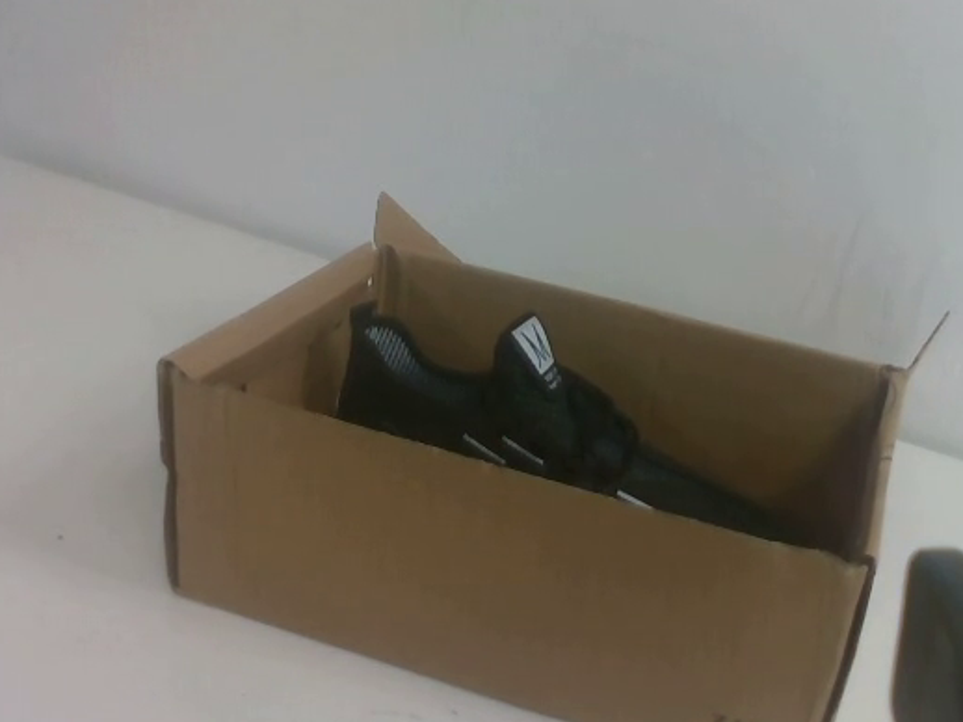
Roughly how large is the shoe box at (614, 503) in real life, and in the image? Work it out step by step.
Real span: about 31.5 cm
Endpoints: (158, 385), (874, 571)
Apparent span = sqrt((874 - 158)^2 + (571 - 385)^2) = 740 px
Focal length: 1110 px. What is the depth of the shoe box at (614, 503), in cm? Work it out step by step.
Depth = focal length * real span / apparent span = 1110 * 31.5 / 740 = 47.2 cm
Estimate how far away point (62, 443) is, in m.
0.67
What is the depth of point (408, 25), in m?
0.87
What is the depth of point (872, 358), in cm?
81.7
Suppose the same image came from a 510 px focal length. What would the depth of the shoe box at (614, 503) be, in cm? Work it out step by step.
Depth = focal length * real span / apparent span = 510 * 31.5 / 740 = 21.7 cm
